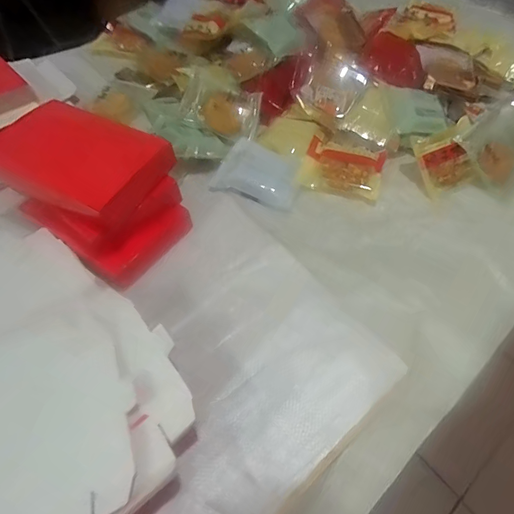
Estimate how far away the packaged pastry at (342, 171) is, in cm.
62.4
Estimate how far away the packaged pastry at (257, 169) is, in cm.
60.7
